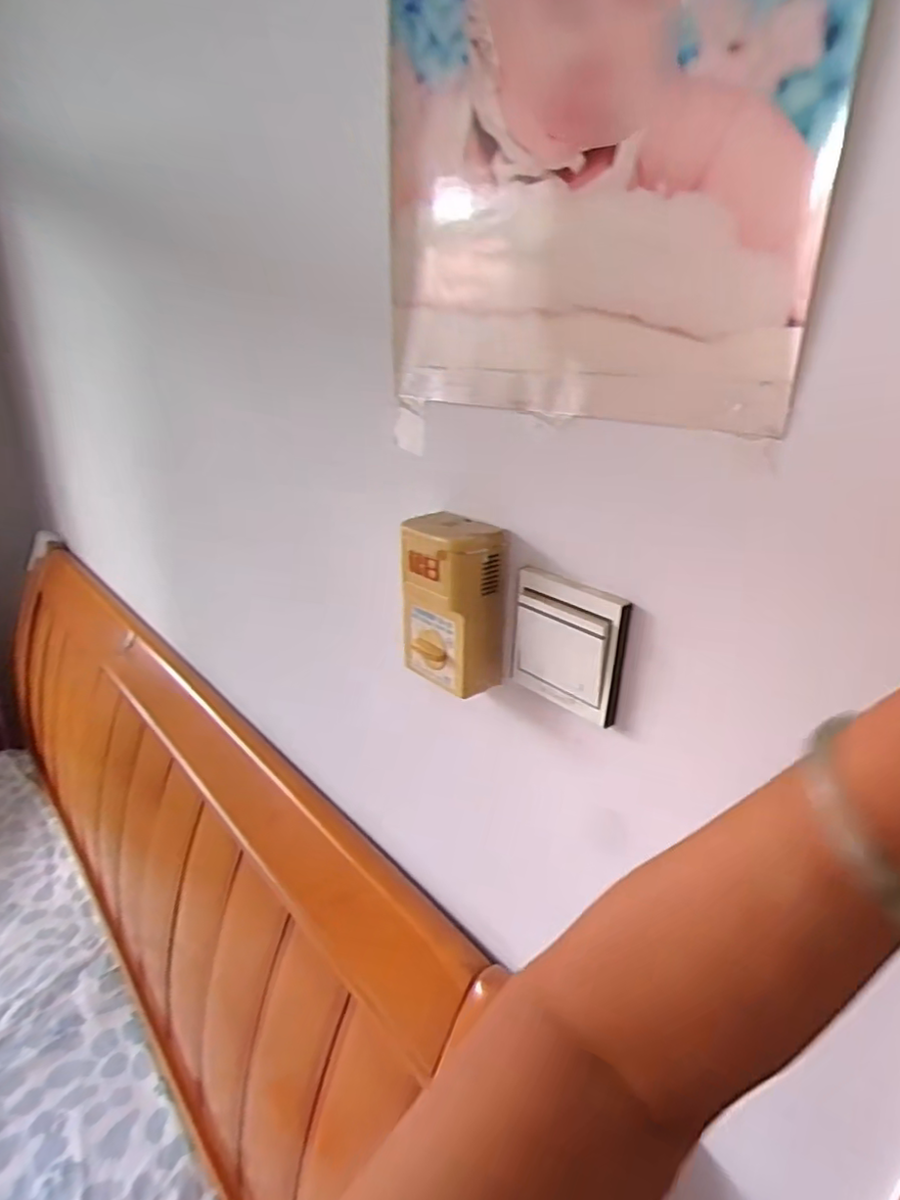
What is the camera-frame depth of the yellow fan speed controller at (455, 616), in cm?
46.5
